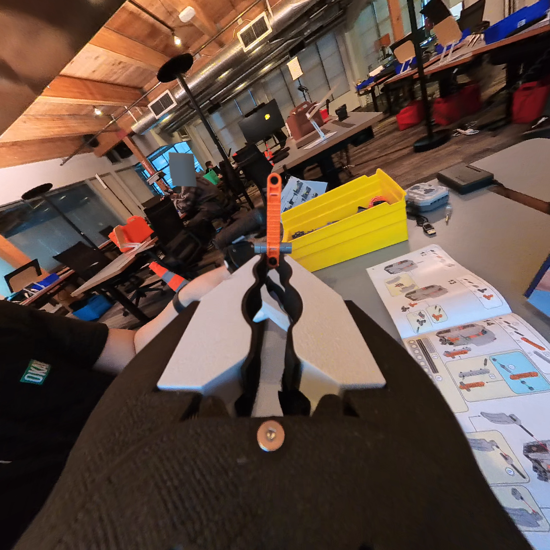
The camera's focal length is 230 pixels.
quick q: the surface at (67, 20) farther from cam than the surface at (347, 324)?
yes
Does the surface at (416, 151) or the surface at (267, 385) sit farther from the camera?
the surface at (416, 151)
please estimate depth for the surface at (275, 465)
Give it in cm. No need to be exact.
5 cm
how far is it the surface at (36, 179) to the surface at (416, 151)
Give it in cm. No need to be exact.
700 cm
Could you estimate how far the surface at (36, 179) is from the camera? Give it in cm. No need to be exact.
483 cm
